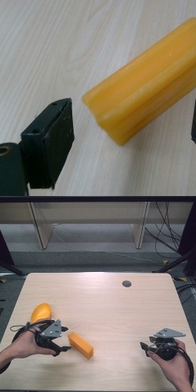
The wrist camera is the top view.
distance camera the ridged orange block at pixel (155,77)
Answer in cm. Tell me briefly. Its depth is about 12.1 centimetres.
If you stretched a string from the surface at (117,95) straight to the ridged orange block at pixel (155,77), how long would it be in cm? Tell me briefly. Roughly 2.8 centimetres.
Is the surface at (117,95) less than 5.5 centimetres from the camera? no
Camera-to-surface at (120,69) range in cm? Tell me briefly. 13.2 centimetres, roughly.
